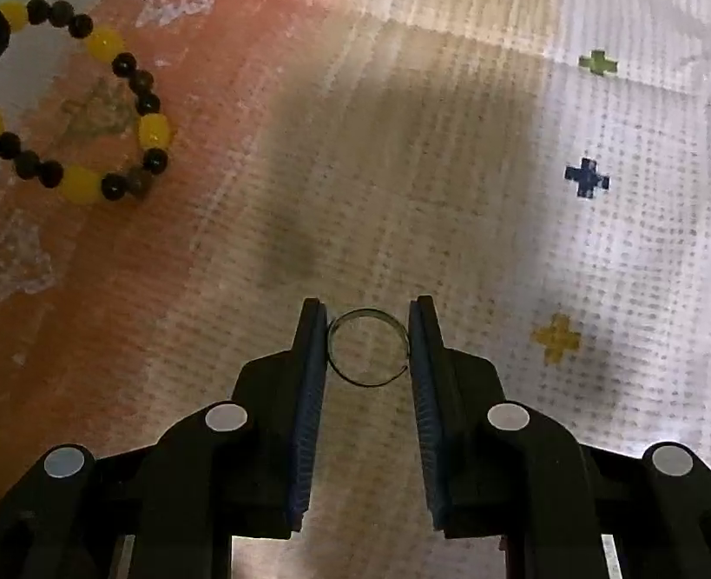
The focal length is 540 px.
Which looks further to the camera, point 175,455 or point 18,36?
point 18,36

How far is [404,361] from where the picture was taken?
0.159 meters

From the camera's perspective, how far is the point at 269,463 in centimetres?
7.9

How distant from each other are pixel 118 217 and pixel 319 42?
0.105m

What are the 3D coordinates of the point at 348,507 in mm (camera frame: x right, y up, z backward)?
(-2, -64, -146)

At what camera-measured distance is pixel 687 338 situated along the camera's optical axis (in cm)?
15.2

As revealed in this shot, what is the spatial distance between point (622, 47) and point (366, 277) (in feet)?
0.482

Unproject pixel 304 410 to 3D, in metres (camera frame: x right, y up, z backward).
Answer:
(-0.009, -0.021, -0.090)

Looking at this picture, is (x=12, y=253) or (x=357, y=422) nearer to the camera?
(x=357, y=422)

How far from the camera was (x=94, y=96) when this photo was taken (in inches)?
7.73

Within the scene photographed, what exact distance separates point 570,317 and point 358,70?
120 mm

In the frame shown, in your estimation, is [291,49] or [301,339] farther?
[291,49]

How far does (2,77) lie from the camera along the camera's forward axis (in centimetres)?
20.4

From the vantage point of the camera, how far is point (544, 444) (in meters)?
0.076

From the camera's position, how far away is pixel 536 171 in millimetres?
174

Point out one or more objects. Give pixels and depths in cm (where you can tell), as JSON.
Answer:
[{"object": "beaded bracelet", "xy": [74, 105]}, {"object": "thin metal ring", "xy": [368, 348]}, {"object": "striped mat", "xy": [638, 108], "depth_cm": 17.9}]

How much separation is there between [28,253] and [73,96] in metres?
0.073

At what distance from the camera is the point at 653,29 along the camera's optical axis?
0.190 meters
